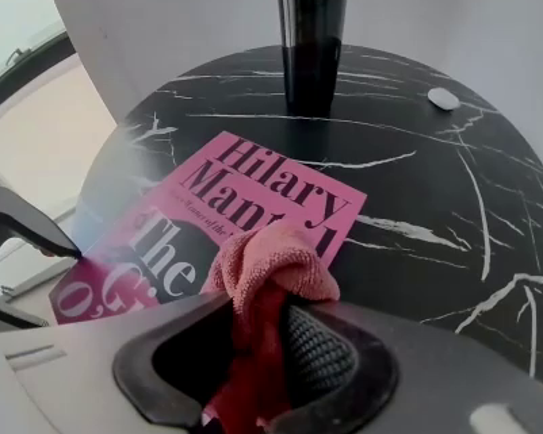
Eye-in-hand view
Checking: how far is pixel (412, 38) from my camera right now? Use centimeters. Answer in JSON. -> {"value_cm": 48}
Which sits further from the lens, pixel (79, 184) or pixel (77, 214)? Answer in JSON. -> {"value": "pixel (79, 184)"}
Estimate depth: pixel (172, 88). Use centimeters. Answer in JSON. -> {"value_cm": 36}
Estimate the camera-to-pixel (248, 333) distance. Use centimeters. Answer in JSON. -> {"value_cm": 10}
